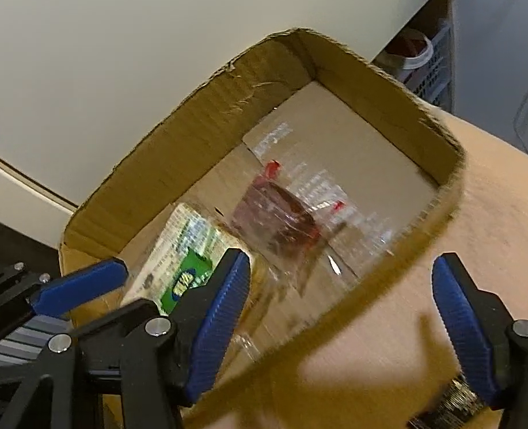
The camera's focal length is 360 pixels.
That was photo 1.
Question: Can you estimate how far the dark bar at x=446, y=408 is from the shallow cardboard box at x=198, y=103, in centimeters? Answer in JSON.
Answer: {"estimate_cm": 25.2}

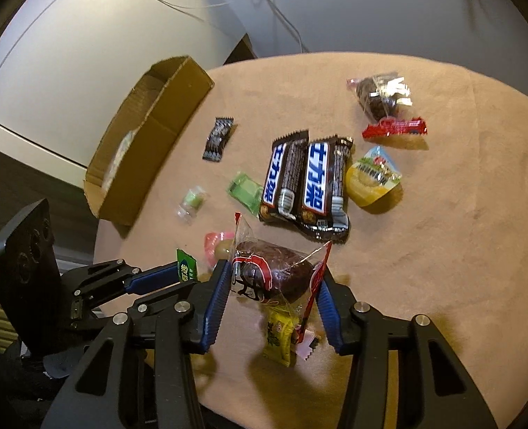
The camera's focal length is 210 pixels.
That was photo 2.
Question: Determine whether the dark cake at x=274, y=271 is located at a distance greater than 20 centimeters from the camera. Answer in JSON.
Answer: {"estimate": false}

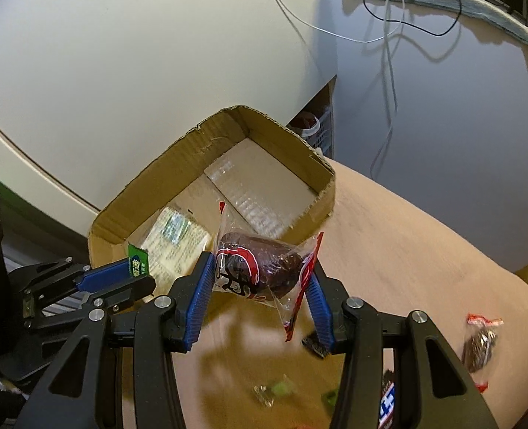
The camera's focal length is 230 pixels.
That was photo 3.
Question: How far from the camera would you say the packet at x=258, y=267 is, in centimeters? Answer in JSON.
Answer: {"estimate_cm": 10.0}

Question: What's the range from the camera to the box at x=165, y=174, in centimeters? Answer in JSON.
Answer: {"estimate_cm": 26.4}

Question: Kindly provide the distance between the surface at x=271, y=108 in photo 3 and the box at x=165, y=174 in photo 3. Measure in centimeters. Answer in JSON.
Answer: {"estimate_cm": 26.6}

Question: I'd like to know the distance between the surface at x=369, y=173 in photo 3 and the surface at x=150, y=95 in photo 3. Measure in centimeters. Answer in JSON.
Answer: {"estimate_cm": 77.0}

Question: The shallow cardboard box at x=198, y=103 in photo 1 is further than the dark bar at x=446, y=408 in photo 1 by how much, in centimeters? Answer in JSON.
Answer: {"estimate_cm": 9.5}

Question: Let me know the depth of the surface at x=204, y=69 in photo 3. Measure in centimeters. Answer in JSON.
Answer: {"estimate_cm": 26.4}

